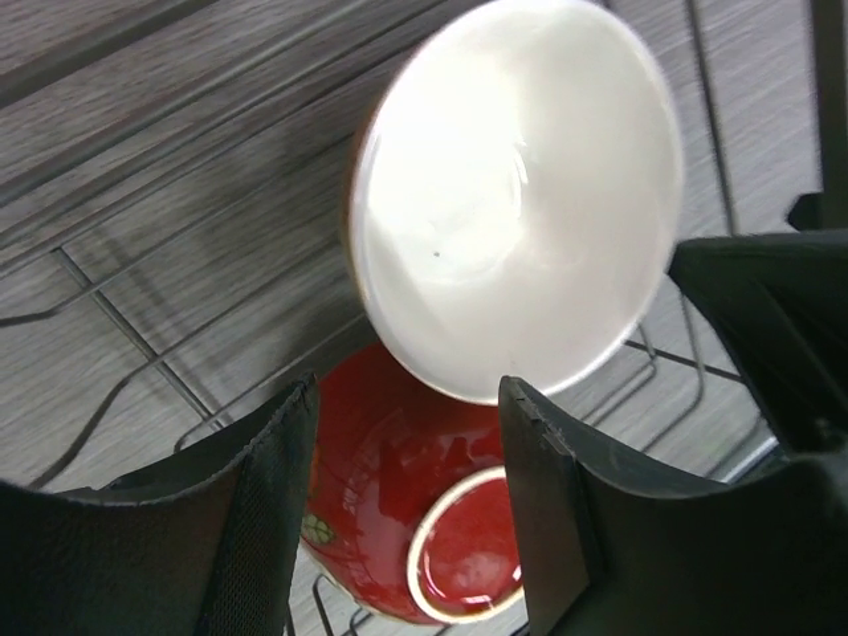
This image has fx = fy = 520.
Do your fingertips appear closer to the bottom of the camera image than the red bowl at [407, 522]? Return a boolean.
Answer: False.
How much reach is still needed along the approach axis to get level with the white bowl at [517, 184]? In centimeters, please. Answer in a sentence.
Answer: In the gripper's forward direction, the gap from the tips to the white bowl at [517, 184] measures 8.6 centimeters.
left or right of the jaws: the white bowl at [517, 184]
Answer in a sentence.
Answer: To center on the white bowl at [517, 184], the arm must translate right.
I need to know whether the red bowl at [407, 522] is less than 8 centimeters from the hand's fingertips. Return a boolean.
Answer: True
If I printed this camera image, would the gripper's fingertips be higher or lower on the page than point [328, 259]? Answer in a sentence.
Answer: In the camera image, the gripper's fingertips appear lower than point [328, 259].
